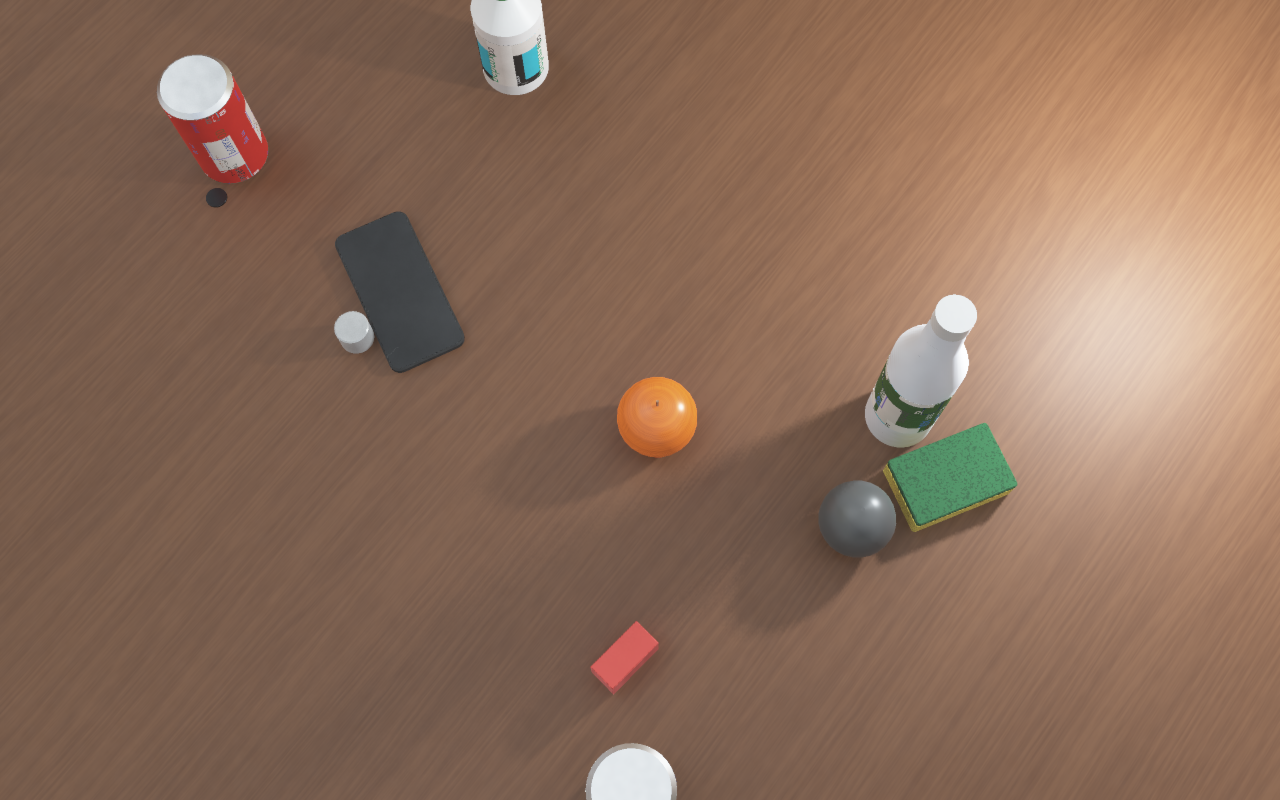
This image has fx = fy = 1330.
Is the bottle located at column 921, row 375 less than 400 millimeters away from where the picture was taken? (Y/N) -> N
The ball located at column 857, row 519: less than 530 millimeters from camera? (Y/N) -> N
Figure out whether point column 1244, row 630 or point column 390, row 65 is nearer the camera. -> Point column 1244, row 630
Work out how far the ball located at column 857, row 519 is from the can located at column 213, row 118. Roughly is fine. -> Approximately 647 millimeters
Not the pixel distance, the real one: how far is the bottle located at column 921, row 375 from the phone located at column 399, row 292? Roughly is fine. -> Approximately 480 millimeters
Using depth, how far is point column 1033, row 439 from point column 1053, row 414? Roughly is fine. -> Approximately 31 millimeters
